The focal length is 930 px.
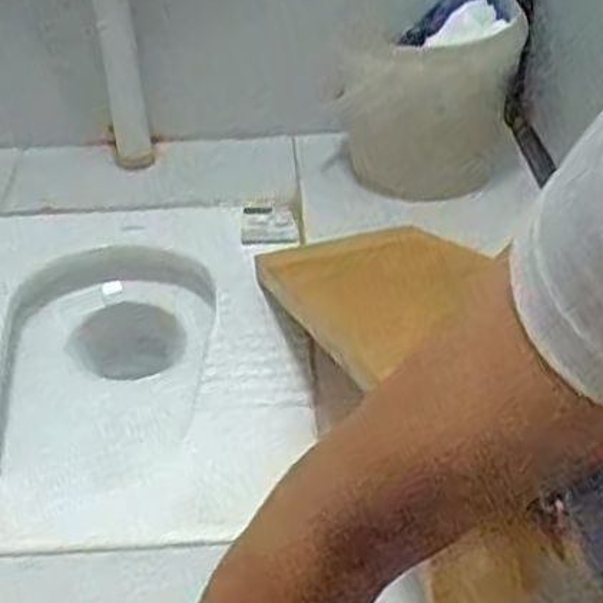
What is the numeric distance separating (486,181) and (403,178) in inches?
4.77

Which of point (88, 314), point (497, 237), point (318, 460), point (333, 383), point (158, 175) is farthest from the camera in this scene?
point (158, 175)

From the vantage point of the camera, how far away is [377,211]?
1.272 meters

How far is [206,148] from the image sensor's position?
1.560m

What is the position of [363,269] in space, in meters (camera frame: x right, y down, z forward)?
(0.068, -0.035, 1.037)

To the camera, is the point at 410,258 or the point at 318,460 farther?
the point at 410,258

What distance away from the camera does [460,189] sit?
4.305 feet

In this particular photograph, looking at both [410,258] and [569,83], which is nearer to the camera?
[410,258]

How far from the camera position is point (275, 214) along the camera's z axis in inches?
49.48

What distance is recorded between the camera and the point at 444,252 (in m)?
1.043

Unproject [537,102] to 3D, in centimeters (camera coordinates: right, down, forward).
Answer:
(31.7, -26.6, 127.1)

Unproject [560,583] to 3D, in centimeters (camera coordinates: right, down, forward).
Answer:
(18.9, 20.5, 67.1)

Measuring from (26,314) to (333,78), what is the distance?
498mm

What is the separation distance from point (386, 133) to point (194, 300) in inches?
13.56

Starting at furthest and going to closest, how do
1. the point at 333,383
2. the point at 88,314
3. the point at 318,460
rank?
the point at 88,314, the point at 333,383, the point at 318,460

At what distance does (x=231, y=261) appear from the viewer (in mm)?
1300

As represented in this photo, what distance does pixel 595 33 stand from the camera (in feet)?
4.079

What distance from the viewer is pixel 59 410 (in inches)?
43.15

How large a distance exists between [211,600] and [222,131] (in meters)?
1.219

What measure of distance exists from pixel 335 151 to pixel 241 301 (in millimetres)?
327

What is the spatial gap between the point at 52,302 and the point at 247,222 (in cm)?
27.8

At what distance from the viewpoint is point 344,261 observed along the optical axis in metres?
1.052

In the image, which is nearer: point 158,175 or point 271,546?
point 271,546
